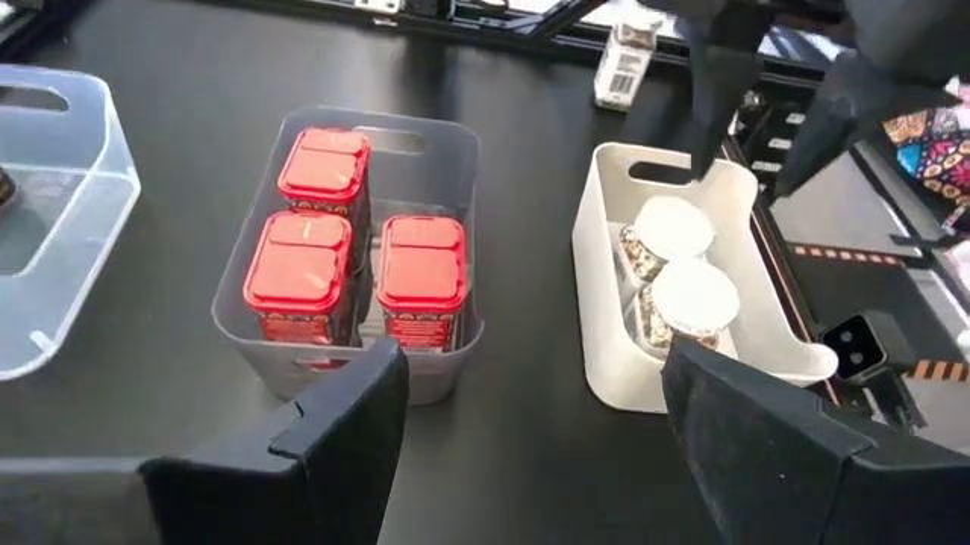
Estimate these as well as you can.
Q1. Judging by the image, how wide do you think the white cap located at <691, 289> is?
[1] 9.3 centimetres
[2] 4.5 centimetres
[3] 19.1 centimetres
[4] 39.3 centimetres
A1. [2] 4.5 centimetres

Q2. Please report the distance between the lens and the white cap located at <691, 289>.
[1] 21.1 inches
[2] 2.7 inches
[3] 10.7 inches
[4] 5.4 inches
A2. [3] 10.7 inches

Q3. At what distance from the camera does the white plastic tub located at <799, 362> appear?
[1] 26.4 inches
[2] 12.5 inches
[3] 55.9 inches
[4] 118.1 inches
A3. [2] 12.5 inches

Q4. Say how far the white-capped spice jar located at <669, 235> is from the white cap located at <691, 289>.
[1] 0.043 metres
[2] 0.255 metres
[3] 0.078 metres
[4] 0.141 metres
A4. [1] 0.043 metres

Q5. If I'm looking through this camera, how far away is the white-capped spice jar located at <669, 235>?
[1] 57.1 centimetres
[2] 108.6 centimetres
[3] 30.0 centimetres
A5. [3] 30.0 centimetres

